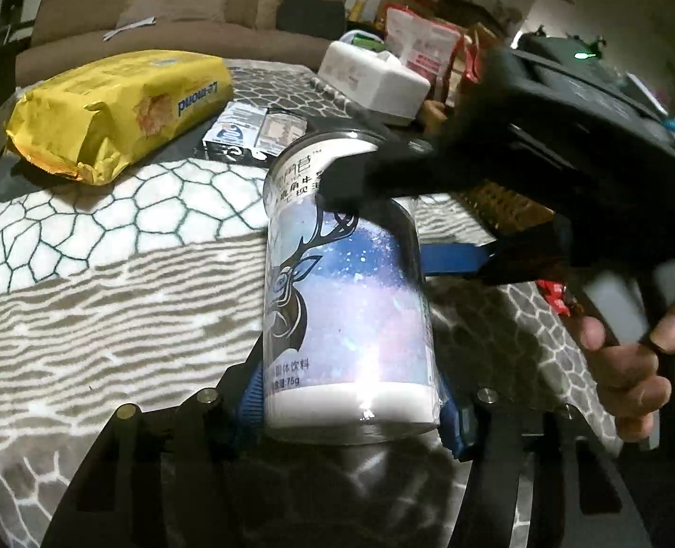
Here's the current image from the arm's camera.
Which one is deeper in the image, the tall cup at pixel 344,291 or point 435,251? Point 435,251, I'd say.
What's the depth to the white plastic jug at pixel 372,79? The white plastic jug at pixel 372,79 sits about 34.2 cm away.
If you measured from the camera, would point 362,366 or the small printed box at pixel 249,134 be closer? Point 362,366 is the nearer one.
